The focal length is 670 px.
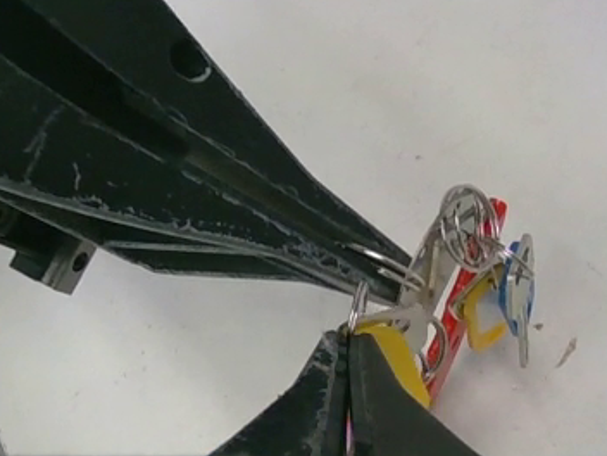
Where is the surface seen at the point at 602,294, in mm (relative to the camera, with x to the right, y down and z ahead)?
(129, 28, 279)

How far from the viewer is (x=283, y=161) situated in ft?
0.507

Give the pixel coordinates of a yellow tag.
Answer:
[394,353]

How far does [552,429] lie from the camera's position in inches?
10.10

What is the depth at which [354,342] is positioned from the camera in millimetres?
135

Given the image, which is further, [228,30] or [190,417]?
[228,30]

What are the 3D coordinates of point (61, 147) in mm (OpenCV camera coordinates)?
(-45, -15, 129)

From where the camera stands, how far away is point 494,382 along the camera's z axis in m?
0.274

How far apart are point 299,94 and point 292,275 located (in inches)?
9.17

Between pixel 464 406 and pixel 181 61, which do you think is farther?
pixel 464 406

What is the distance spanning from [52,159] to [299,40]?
313mm

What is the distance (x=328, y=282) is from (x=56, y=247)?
76 millimetres

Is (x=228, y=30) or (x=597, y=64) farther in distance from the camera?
(x=228, y=30)

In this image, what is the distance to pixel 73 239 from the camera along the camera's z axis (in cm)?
18.9

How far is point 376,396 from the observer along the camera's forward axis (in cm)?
10.2

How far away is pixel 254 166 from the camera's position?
0.151 m

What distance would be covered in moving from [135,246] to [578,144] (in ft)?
0.756

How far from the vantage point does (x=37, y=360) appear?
356mm
